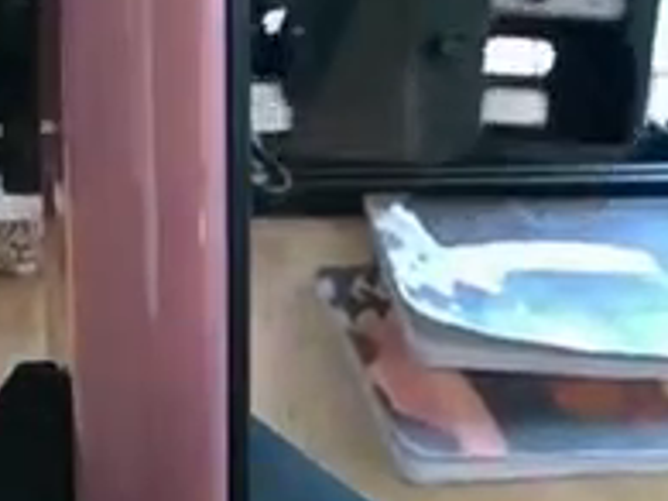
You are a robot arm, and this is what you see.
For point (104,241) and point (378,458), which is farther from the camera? point (378,458)
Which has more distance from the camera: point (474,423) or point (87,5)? point (474,423)
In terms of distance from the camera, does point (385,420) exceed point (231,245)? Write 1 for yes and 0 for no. 1
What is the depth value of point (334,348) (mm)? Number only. 545
